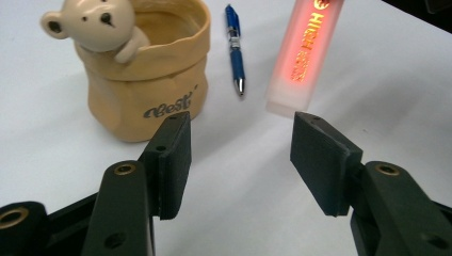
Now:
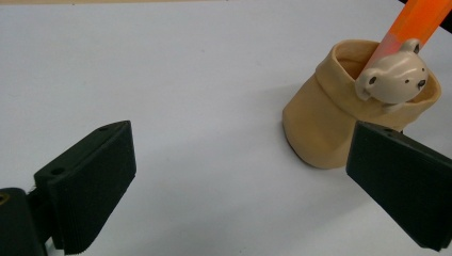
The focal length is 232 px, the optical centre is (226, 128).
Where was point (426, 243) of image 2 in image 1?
on the gripper
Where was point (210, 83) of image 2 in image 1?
[13, 77]
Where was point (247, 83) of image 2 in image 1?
[67, 67]
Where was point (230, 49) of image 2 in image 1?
hidden
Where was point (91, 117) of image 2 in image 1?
out of view
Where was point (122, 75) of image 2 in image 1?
out of view
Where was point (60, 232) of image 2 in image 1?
on the gripper
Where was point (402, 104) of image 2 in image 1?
[131, 49]
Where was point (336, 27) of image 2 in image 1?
out of view
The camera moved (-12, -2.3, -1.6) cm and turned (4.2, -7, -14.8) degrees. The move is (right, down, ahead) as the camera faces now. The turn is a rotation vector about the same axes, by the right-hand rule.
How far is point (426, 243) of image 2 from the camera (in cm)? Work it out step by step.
In image 1: it moves with the camera, so can't triangulate
Estimated depth ≈ 6.5 cm
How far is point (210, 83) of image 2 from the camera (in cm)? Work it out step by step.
In image 1: (13, 77)
Lens distortion: small
Corrected for the turn = (13, 77) rotated by (-4.2, 7, 14.8) degrees = (79, 55)
Shift in x = 79 − 210 = -131 px
Pixels from centre = 79 − 226 = -147 px
Depth = (focal length × move right − pixels from centre × move ahead) ÷ shift = (232 × (-12) − (-147) × (-1.6)) ÷ (-131) = (-2784 − 235.2) ÷ (-131) = -3019.2 ÷ (-131) = 23.0 cm
